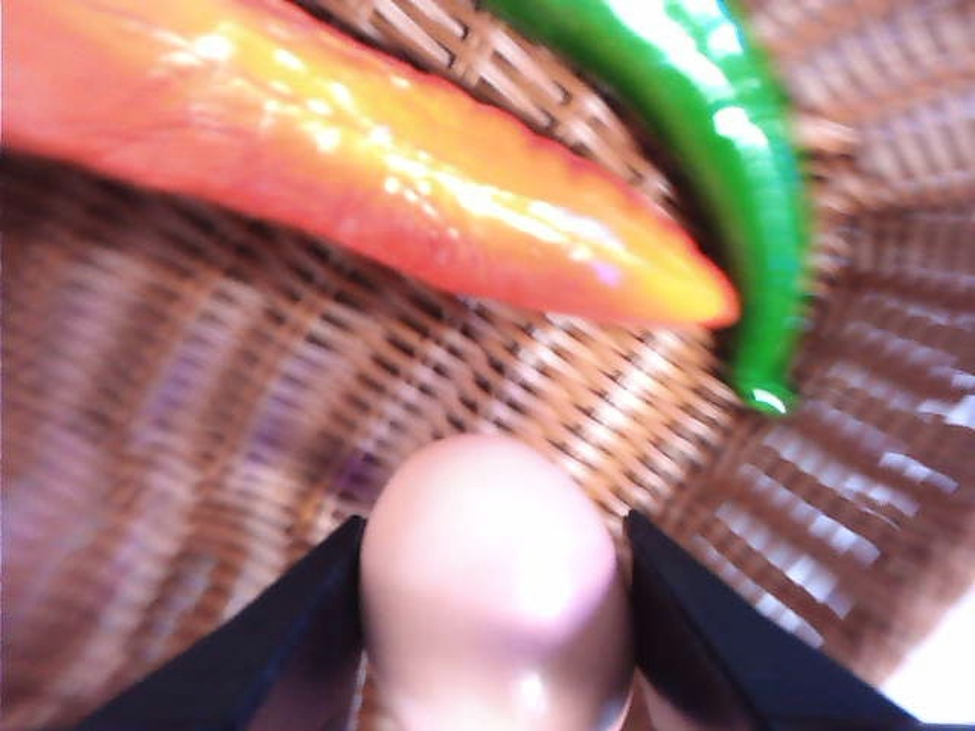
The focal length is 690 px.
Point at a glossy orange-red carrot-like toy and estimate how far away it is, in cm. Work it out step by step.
Pixel: (366, 151)
Edges: (342, 244), (401, 63)
Span in the image = √((401 - 342)² + (244 - 63)²) = 190 px
Real span ≈ 3.1 cm
Distance from the camera = focal length · real span / span in the image = 690 · 3.1 / 190 = 11.3 cm
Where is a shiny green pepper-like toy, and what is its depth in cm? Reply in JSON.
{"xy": [718, 151], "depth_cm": 12.7}
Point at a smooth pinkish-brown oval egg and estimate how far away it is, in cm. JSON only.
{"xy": [494, 587], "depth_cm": 8.6}
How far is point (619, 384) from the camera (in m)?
0.17
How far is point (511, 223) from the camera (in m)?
0.12
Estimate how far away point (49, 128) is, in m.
0.10
